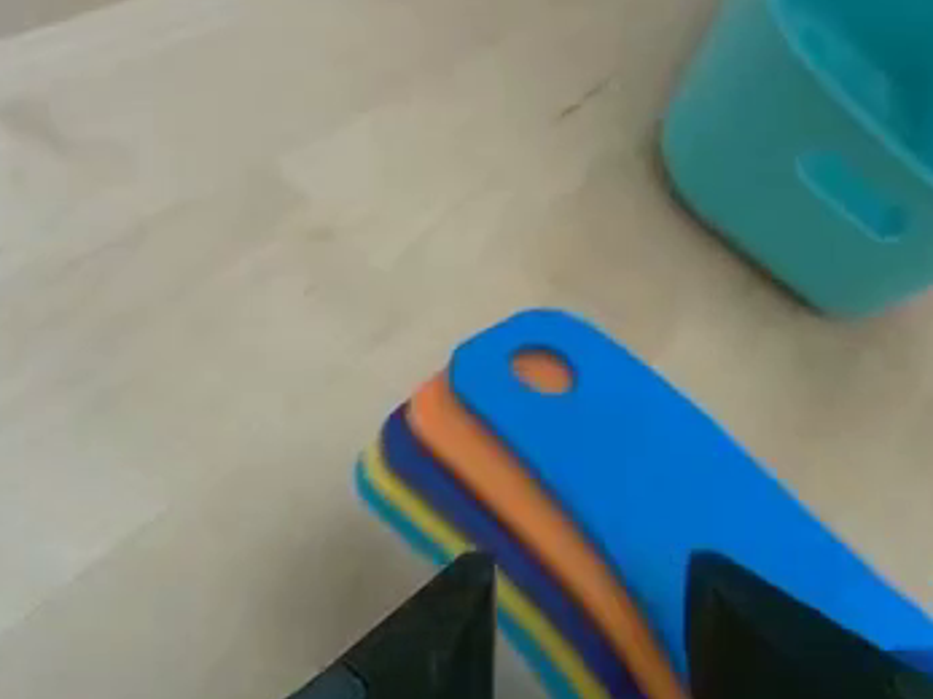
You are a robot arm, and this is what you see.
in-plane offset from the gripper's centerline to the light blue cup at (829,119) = right: 6.6 cm; up: 5.5 cm
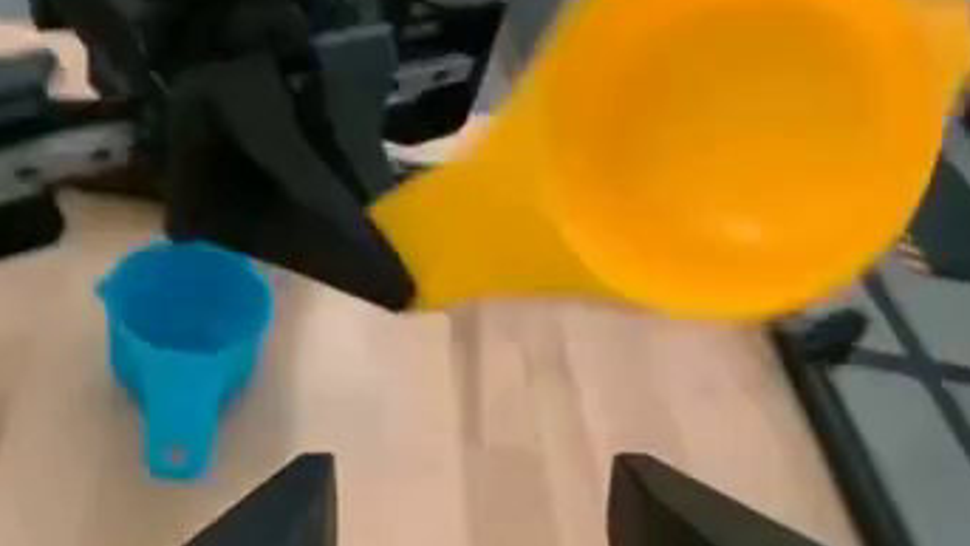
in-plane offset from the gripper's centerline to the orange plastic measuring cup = right: 5.1 cm; up: 2.2 cm
